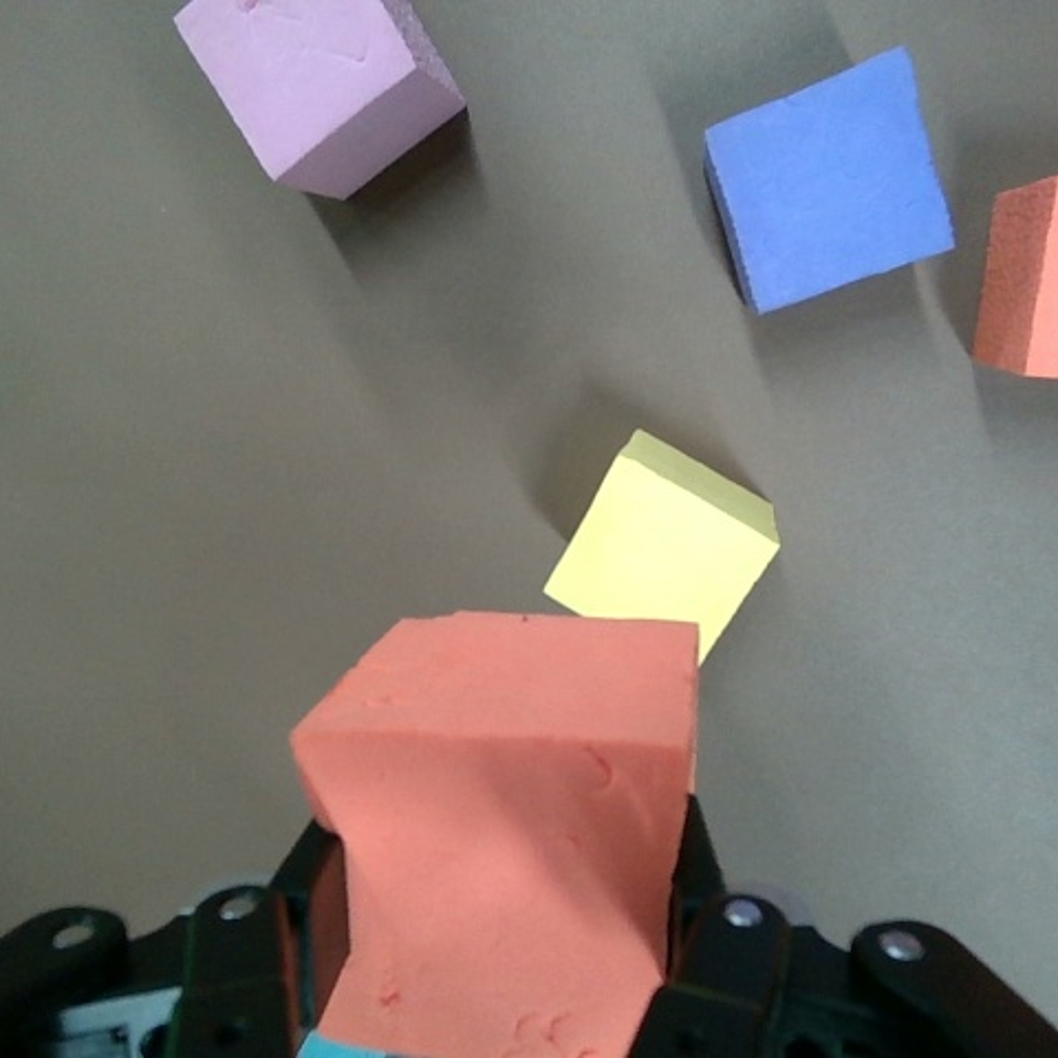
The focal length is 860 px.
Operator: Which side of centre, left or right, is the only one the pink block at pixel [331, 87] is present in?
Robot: left
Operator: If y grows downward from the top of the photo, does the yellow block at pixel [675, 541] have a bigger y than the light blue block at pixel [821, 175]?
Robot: yes
